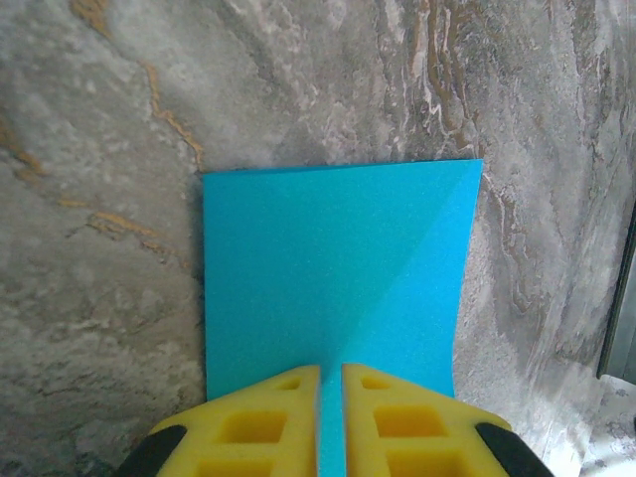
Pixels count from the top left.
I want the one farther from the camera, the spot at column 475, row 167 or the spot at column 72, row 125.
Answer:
the spot at column 475, row 167
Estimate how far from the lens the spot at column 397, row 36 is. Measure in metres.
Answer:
approx. 0.088 m
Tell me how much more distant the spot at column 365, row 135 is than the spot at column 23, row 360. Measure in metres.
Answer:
approx. 0.036 m
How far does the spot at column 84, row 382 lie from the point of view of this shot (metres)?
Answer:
approx. 0.058 m
